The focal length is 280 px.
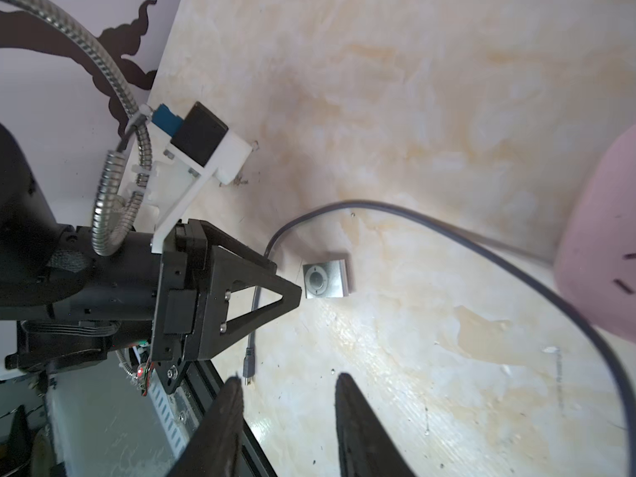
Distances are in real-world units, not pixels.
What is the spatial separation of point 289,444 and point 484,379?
0.176 metres

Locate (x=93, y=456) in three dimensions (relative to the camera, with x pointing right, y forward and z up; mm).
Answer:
(-413, 481, -373)

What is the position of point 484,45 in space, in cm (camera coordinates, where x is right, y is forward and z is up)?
(10.9, 19.6, 11.9)

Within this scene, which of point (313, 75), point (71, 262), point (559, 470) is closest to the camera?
point (71, 262)

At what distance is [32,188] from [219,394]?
0.393ft

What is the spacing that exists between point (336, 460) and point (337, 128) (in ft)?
0.854

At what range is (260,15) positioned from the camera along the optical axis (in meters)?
0.311

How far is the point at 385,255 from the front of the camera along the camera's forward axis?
0.735 feet

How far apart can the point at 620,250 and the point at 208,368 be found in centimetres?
35.0

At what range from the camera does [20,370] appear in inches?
9.60

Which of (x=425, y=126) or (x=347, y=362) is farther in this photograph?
(x=347, y=362)

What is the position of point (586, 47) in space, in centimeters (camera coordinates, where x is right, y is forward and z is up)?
(14.8, 17.1, 9.9)

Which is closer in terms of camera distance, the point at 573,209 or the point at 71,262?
the point at 71,262

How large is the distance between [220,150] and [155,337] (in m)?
0.111

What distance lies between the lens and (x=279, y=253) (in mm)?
278

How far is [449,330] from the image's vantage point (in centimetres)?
19.9

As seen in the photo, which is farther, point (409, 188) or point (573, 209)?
point (409, 188)

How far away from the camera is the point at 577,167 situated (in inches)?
6.72

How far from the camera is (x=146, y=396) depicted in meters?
0.389

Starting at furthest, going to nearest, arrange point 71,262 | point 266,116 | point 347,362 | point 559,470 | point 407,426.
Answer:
point 266,116, point 347,362, point 407,426, point 559,470, point 71,262

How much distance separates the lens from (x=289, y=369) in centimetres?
26.5

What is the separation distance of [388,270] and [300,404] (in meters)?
0.140

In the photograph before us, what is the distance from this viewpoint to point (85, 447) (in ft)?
1.642
